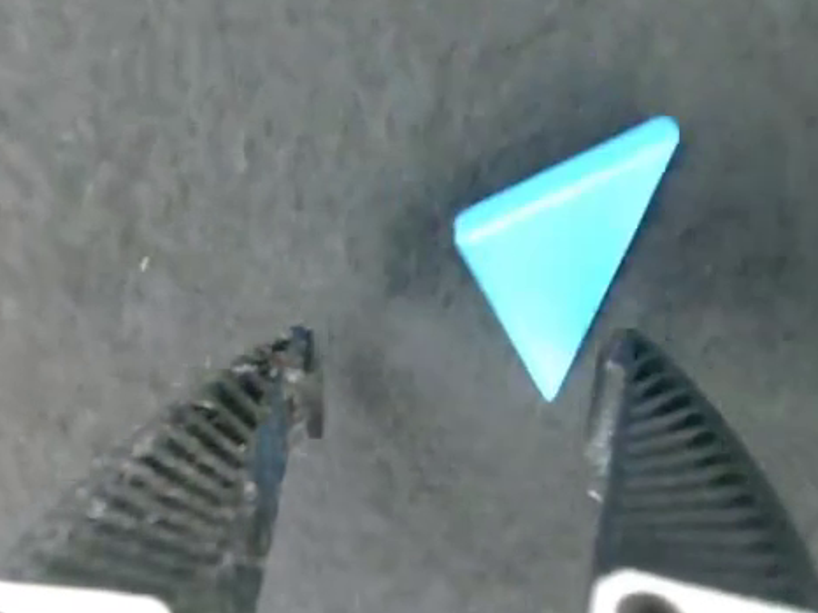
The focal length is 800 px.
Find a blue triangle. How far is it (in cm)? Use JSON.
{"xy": [567, 248], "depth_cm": 12.0}
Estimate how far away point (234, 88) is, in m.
0.118
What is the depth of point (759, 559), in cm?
8.2
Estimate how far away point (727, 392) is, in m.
0.140
